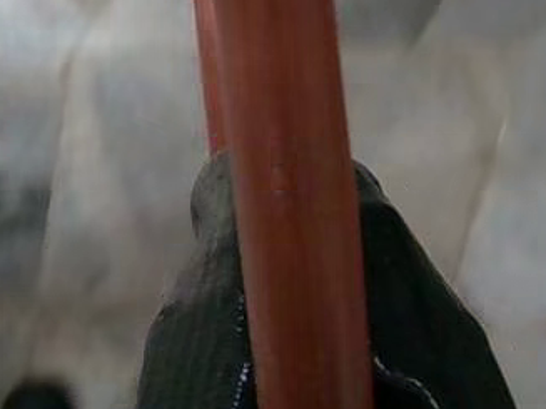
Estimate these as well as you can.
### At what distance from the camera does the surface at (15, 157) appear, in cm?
It's roughly 64.8 cm from the lens.

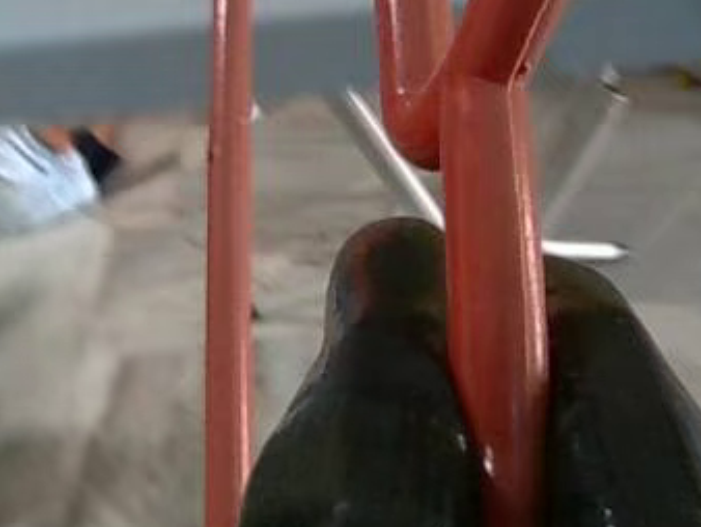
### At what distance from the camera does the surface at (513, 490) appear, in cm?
It's roughly 6.2 cm from the lens.

